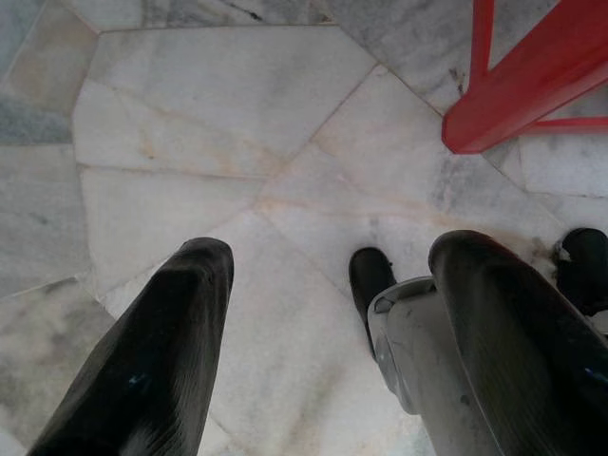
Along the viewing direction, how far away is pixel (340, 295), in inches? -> 24.8
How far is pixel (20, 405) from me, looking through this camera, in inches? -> 27.7
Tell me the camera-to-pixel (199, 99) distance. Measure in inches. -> 25.6
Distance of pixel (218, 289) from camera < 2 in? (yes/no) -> No.
